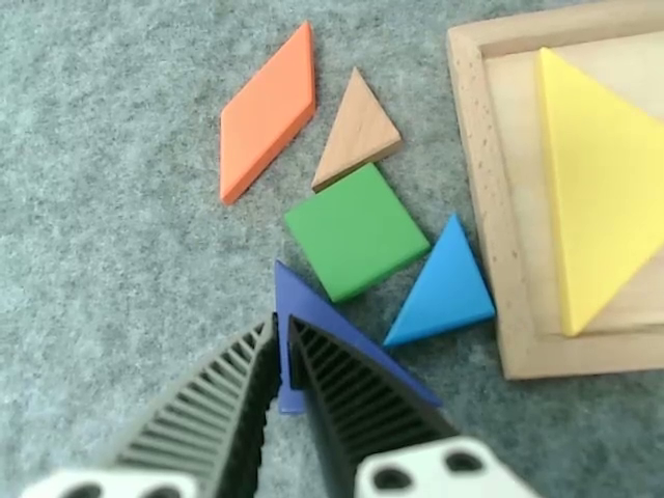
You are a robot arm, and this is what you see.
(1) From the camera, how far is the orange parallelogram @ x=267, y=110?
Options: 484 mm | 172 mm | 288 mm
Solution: 172 mm
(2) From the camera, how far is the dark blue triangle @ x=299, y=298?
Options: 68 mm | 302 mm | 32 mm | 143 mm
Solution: 143 mm
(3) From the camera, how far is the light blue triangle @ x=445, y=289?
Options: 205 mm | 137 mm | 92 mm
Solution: 137 mm
